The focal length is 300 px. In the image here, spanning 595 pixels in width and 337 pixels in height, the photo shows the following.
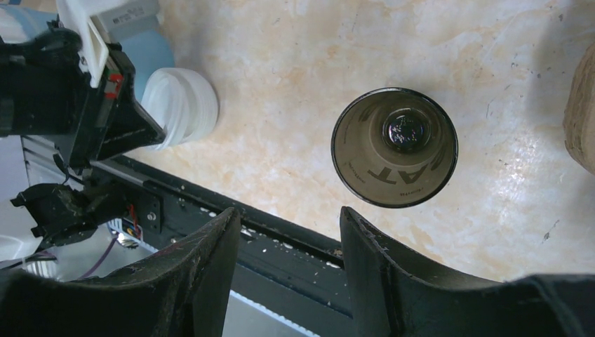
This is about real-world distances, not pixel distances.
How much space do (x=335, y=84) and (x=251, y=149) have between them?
0.445 ft

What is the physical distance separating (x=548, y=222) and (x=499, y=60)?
0.149 m

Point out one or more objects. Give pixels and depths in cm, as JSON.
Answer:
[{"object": "takeout coffee cup", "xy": [394, 146], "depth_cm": 30.4}]

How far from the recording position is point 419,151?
291 mm

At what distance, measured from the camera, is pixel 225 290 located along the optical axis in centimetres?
11.8

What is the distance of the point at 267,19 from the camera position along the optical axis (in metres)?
0.330

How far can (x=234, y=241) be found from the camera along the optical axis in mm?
137

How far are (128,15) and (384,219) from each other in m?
0.291

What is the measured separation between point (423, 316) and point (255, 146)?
34.0 cm

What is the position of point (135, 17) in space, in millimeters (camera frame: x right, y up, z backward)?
(-104, 97, -191)

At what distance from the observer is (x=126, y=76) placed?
0.216 m

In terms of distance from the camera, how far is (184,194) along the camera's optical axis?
471 millimetres

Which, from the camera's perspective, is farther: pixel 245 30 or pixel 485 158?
pixel 245 30

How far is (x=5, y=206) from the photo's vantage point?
0.376 m

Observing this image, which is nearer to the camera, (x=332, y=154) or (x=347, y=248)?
(x=347, y=248)

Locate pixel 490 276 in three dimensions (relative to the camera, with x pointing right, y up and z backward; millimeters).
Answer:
(193, -106, -301)

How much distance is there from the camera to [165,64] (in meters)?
0.385

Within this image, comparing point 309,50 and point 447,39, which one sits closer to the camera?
point 447,39
